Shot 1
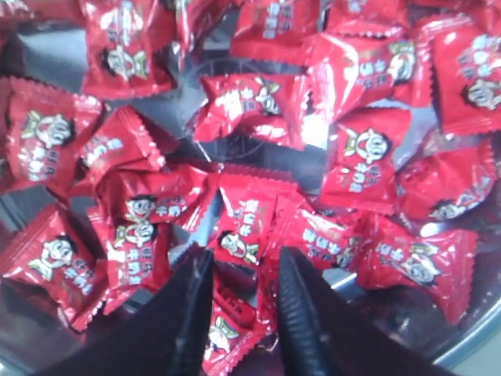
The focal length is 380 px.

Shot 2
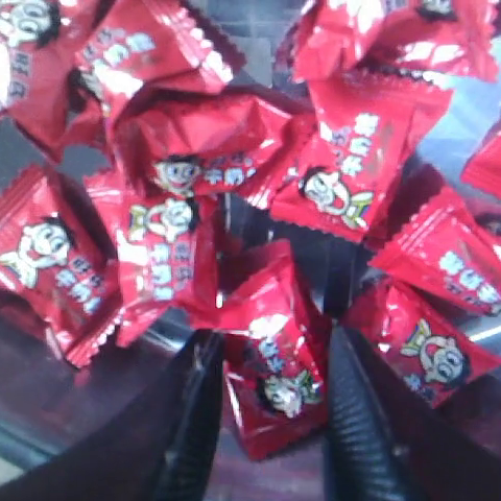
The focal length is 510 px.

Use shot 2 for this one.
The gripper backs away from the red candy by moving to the left.
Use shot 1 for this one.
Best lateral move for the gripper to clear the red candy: left.
